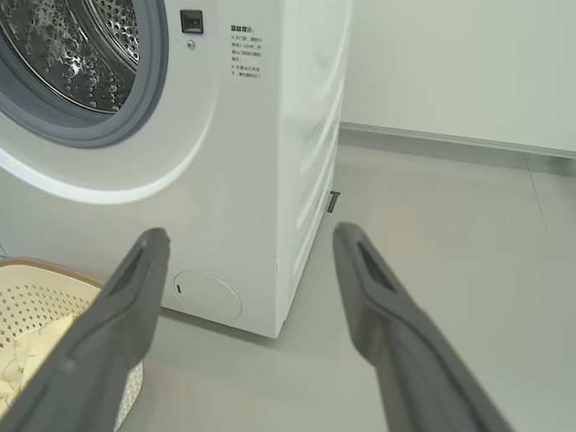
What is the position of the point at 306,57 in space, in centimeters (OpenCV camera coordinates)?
(1.9, -16.4, 42.9)

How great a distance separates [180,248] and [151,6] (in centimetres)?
29.9

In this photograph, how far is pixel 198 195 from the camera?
485mm

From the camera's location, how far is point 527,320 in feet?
2.34

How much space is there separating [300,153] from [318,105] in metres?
0.10

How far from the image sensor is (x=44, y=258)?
26.57 inches

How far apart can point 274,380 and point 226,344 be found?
90 millimetres

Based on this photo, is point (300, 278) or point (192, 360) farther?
point (300, 278)

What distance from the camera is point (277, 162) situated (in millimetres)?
426

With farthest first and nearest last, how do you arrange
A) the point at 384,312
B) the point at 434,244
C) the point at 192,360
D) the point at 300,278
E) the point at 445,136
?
the point at 445,136, the point at 434,244, the point at 300,278, the point at 192,360, the point at 384,312

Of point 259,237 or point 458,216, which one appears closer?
point 259,237

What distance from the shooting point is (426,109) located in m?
1.00

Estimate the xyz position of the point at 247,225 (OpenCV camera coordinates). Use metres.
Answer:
(-0.049, 0.011, 0.494)

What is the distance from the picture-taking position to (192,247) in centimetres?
54.7

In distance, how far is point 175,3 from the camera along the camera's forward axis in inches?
14.42

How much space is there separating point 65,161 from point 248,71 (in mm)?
323

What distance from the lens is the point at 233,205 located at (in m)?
0.48

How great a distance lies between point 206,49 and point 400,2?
634mm

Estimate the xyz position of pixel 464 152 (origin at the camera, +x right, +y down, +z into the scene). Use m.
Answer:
(0.455, -0.165, 1.126)

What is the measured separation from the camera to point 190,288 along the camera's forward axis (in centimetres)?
60.4

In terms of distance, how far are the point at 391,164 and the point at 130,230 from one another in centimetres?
71.1

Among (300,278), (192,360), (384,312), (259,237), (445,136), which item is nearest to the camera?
(384,312)

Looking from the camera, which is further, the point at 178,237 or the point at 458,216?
the point at 458,216
